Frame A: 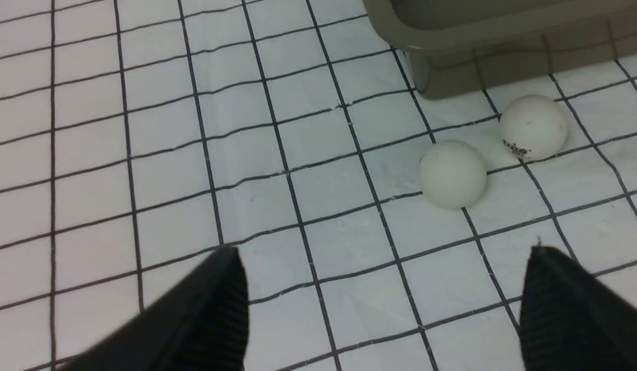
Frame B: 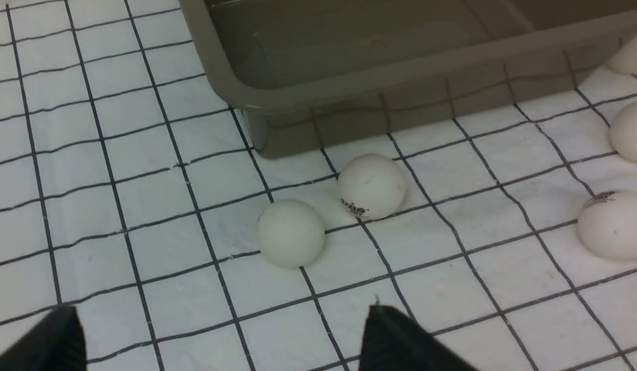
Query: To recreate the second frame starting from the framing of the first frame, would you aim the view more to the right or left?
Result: right
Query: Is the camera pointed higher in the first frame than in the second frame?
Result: no
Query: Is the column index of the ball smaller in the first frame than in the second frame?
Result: no
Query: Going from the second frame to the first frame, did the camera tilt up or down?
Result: down
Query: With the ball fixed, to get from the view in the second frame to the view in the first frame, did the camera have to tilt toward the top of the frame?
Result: no
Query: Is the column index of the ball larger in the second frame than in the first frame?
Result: no
